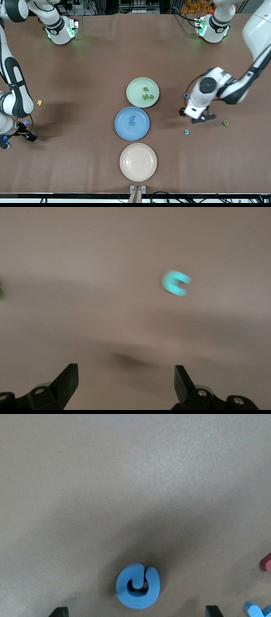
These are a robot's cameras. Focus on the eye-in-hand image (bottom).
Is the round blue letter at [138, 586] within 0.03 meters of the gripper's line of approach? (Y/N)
Y

